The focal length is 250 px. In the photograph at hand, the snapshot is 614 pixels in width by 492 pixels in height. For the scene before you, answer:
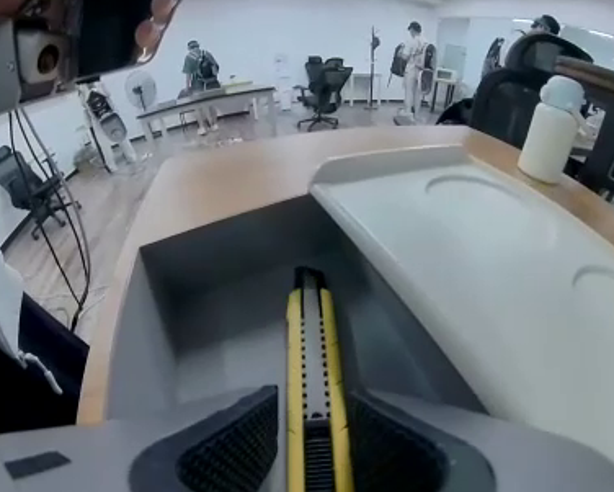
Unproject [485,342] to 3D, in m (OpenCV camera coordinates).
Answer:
(0.058, 0.031, 0.066)

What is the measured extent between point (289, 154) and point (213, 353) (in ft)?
1.198

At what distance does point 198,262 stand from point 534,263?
196 mm

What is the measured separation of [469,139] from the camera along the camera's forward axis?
1.678 ft

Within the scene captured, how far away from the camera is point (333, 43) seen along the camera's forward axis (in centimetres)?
419.9

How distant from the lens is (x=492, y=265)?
9.1 centimetres

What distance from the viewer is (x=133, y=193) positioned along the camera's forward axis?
7.961ft

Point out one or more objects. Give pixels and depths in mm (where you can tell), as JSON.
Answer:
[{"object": "box floor", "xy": [204, 296], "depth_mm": 175}, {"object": "knife", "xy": [309, 401]}]

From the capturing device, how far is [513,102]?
0.557 metres

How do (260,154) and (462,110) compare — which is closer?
(260,154)

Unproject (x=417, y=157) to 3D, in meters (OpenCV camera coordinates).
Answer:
(0.077, -0.063, 0.160)

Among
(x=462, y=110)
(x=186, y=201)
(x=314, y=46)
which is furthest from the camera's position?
(x=314, y=46)

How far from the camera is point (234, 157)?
43.3cm

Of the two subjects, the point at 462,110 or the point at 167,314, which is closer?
the point at 167,314

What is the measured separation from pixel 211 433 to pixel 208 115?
4643mm

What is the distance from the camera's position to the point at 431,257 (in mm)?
97

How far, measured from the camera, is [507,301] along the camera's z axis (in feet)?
0.253

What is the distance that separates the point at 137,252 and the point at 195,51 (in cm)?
433.1
